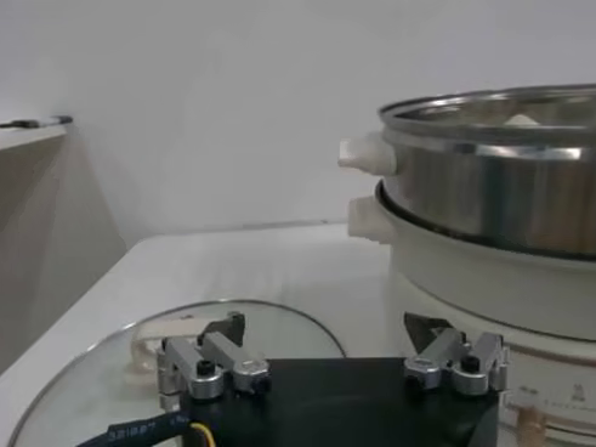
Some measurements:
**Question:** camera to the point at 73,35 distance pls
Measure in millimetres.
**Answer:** approx. 616 mm

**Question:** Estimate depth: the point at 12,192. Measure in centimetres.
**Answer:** approx. 70.8 cm

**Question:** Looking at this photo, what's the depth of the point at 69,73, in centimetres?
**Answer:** approx. 63.6 cm

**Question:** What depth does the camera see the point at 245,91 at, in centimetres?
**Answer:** approx. 63.6 cm

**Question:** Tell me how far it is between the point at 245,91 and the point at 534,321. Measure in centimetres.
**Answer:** approx. 52.9 cm

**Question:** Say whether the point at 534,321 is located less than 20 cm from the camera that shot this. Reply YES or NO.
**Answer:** NO

